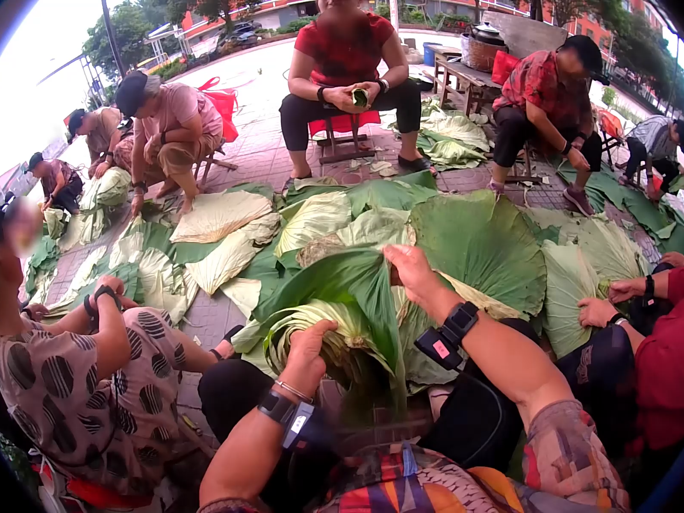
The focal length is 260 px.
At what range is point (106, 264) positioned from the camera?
105.4 cm

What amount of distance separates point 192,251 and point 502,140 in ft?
4.557

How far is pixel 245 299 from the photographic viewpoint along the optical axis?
0.894 meters

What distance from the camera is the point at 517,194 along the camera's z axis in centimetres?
108.1

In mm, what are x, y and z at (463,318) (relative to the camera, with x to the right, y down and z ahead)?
(162, 83, 318)

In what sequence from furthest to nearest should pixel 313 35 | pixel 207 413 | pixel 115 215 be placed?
pixel 115 215 → pixel 313 35 → pixel 207 413

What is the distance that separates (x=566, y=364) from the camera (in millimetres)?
363

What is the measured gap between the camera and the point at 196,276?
3.185ft

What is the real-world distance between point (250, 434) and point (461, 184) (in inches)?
49.87

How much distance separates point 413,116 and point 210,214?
106.7 centimetres

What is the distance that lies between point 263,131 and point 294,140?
899mm

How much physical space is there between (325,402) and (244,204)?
92.7 cm

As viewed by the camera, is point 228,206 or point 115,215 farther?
point 115,215

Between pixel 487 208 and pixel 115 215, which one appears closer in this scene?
pixel 487 208

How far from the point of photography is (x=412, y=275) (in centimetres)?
36.9

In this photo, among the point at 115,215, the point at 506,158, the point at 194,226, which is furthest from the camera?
the point at 115,215

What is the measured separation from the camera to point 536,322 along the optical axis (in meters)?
0.676

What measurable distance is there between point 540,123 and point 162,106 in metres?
1.639

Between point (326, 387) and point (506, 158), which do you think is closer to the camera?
point (326, 387)

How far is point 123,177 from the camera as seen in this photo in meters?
1.197

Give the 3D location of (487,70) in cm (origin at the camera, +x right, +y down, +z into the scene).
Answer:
(100.6, -130.4, 127.1)

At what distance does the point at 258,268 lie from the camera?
3.174ft

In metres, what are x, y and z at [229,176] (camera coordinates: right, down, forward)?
(-0.682, -0.478, 1.432)
